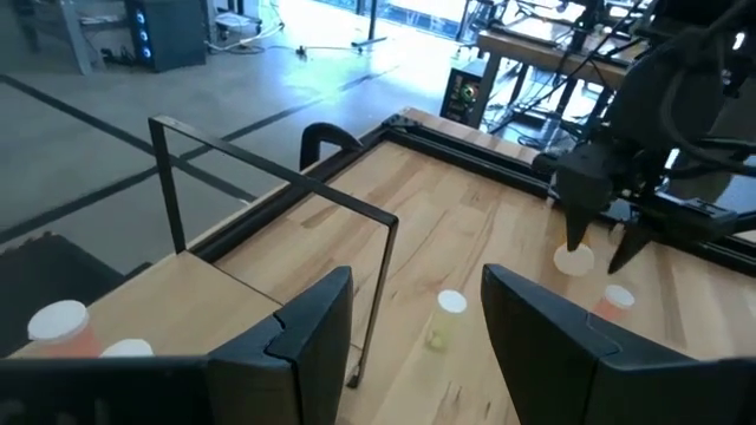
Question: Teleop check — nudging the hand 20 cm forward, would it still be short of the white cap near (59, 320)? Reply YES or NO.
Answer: NO.

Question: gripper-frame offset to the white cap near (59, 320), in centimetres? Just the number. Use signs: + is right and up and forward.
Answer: [-19.7, -7.6, 8.8]

